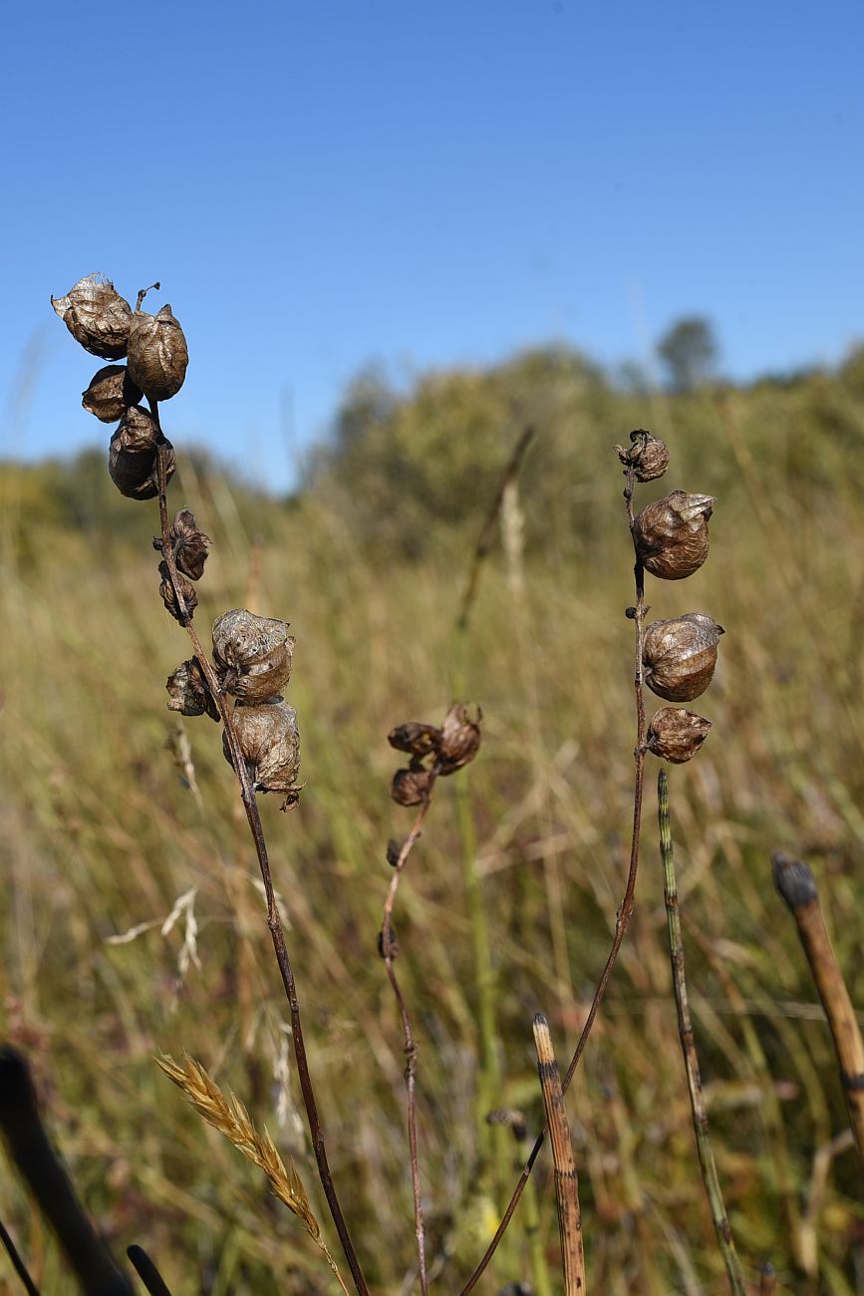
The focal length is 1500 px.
[INFO] the dried seed pod at (156, 354) longest dimension: 0.014m.
[INFO] the dried seed pod at (156, 354) range from camera: 0.248m.
[INFO] the dried seed pod at (156, 354) width estimate: 0.010m.
